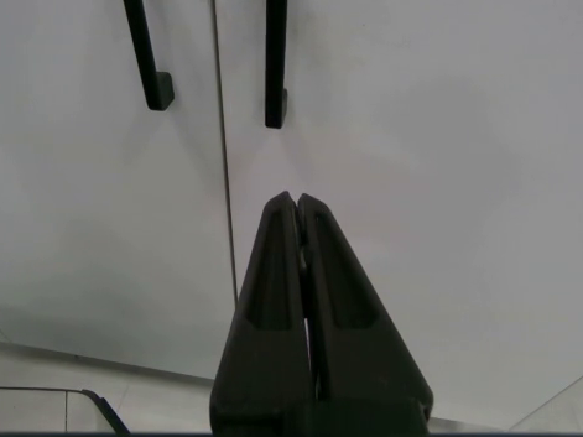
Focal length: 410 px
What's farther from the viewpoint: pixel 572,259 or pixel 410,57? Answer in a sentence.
For pixel 572,259 versus pixel 410,57, the deeper object is pixel 572,259.
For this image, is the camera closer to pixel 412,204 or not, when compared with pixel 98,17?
no
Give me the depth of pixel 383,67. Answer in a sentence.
In this image, the depth of pixel 383,67 is roughly 21 cm.
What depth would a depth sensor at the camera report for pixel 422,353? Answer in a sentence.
In camera coordinates, pixel 422,353 has a depth of 46 cm.
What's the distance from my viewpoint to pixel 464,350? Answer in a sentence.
The image puts pixel 464,350 at a depth of 44 cm.
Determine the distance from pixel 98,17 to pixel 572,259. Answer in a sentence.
The direct distance between pixel 98,17 and pixel 572,259 works out to 36 cm.
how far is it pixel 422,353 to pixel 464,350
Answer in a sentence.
The straight-line distance between pixel 422,353 and pixel 464,350 is 4 cm.
